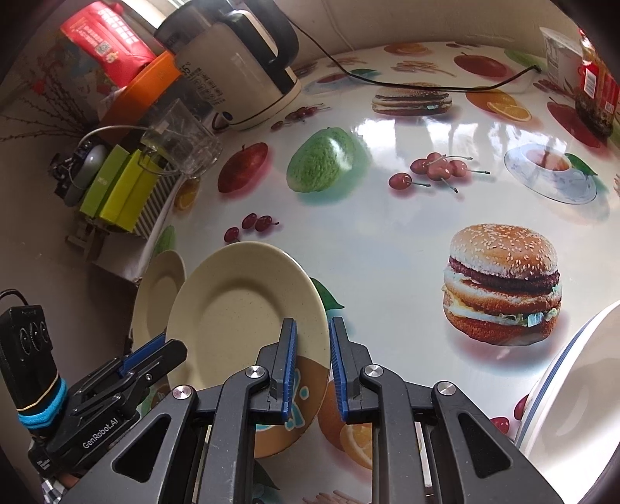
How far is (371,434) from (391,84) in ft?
1.18

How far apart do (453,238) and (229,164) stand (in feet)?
0.97

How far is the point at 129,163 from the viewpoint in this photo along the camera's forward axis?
1.061 ft

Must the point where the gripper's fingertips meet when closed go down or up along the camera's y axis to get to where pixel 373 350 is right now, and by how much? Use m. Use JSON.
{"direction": "down", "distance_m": 0.020}

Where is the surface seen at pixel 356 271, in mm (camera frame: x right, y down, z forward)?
(33, 6, 168)

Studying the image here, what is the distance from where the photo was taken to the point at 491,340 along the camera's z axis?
11.0cm

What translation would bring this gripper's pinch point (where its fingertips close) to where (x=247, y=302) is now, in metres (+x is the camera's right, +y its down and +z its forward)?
(-0.042, -0.011, 0.021)

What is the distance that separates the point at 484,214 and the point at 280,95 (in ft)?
1.03

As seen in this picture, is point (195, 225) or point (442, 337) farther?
point (195, 225)

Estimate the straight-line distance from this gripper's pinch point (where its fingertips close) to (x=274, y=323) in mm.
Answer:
23

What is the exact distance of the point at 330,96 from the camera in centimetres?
26.5

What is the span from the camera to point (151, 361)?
0.13 metres

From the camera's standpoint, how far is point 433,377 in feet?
0.39

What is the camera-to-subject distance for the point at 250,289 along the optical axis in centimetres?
15.0

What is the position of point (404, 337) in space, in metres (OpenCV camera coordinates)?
(0.060, 0.047, 0.137)

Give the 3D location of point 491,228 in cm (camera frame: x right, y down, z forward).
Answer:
(12.8, -2.5, 13.1)

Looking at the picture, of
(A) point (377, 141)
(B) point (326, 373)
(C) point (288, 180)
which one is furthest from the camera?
(C) point (288, 180)

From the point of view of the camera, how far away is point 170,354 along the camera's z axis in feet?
0.46

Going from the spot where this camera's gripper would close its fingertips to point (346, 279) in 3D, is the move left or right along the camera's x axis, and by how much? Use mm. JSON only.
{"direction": "right", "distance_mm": 25}

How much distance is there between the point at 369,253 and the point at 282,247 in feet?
0.25

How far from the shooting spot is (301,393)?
4.30 inches

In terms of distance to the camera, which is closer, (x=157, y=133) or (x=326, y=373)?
(x=326, y=373)

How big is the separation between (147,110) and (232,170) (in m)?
0.30

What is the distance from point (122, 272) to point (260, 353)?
0.48m

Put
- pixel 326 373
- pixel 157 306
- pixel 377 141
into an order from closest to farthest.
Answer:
pixel 326 373
pixel 377 141
pixel 157 306

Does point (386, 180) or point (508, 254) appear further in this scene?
point (386, 180)

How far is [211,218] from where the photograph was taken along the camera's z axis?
27.4 cm
